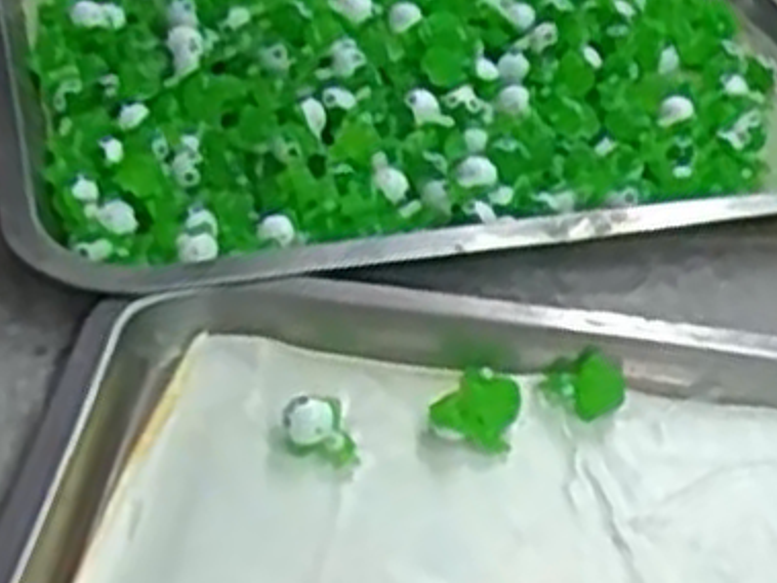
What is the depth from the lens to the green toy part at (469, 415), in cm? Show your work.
Edges: (427, 415), (510, 445)
Physical size across the line of sight ≈ 2.8 cm
Size in pixels = √((510 - 427)² + (445 - 415)²) = 88 px
Focal length ≈ 1470 px
Depth = focal length × physical size / size in pixels = 1470 × 2.8 / 88 = 46.8 cm
